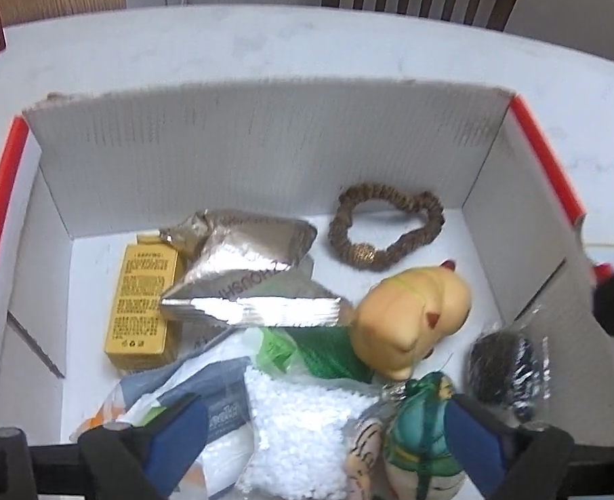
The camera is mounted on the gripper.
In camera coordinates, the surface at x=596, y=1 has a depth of 1.102 metres.
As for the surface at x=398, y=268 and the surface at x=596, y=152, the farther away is the surface at x=596, y=152.
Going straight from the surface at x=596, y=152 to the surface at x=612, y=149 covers 0.029 metres.
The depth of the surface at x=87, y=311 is 0.283 metres.
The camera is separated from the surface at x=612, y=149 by 0.432 metres.
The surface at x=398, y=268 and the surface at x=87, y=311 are 0.195 metres apart.
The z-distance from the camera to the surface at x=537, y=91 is 0.467 metres.
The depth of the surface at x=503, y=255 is 0.298 metres.
